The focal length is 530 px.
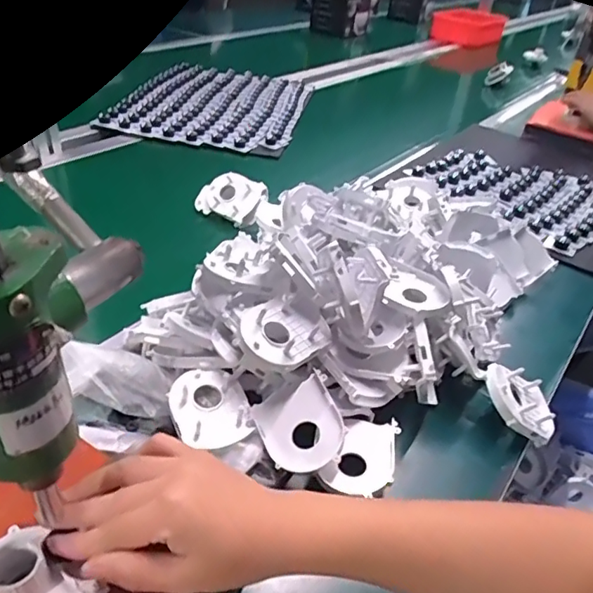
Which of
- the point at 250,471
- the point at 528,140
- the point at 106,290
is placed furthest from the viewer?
the point at 528,140

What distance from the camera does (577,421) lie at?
77.1 centimetres

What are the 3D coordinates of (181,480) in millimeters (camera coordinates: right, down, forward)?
(-63, 101, 290)

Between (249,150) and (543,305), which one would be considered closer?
(543,305)

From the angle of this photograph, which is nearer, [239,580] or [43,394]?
[43,394]

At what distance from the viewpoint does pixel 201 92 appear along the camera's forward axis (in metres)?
1.09

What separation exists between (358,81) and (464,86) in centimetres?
53.6

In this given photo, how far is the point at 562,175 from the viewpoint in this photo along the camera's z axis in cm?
92.0

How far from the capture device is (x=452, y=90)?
1.87 meters

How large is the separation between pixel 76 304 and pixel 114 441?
17.3 cm

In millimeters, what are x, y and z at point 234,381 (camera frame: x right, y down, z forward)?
(-55, 75, 466)

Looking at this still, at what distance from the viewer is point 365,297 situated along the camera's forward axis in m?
0.49

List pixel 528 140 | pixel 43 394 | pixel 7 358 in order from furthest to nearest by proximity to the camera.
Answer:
pixel 528 140 > pixel 43 394 > pixel 7 358

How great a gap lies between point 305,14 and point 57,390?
79.50 inches

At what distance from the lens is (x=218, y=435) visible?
44.5cm

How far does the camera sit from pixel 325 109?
1.59 meters

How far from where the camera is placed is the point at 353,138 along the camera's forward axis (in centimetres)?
166.9

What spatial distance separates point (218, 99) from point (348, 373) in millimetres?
782

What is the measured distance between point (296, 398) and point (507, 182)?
64.8 cm

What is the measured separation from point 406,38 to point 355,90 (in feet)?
2.01

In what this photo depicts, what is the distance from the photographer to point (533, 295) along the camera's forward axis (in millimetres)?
674

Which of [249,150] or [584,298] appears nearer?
[584,298]

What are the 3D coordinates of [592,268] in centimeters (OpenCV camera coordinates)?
(41.2, -3.9, 73.6)
